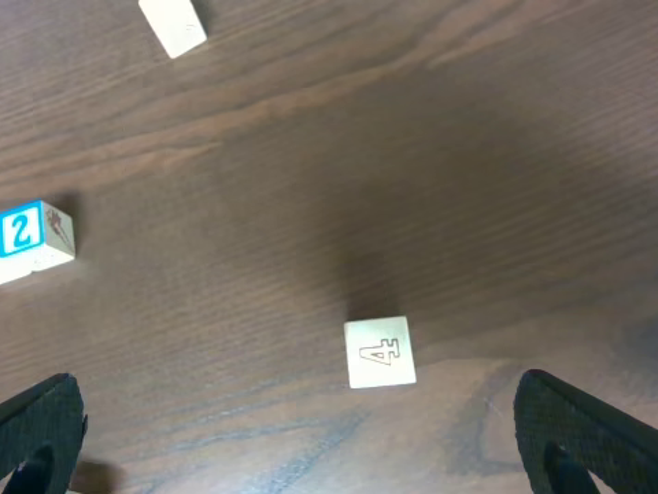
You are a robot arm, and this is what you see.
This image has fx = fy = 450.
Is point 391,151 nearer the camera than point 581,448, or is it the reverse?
Point 581,448
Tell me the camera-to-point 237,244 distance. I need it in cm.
Around 26.1 cm
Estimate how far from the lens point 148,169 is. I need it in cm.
Around 28.1 cm
